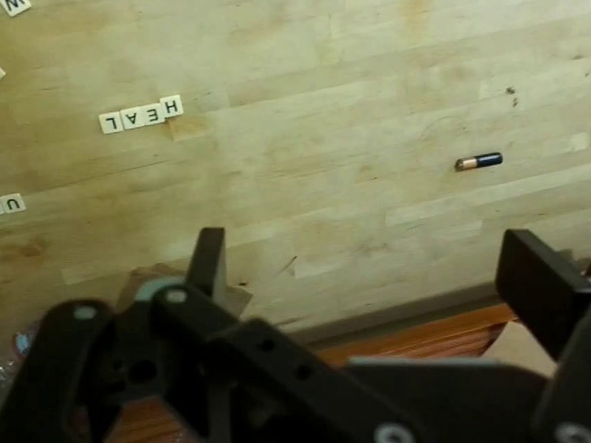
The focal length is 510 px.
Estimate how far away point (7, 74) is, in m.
0.431
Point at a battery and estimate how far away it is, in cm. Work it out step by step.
Position in the image: (479, 162)
Edges: (454, 166), (503, 157)
Span in pixels = sqrt((503 - 454)**2 + (166 - 157)**2) = 50 px
Physical span ~ 5.6 cm
Depth = focal length * physical span / span in pixels = 510 * 5.6 / 50 = 57.1 cm
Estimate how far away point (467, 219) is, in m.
0.621
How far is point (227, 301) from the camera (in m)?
0.608
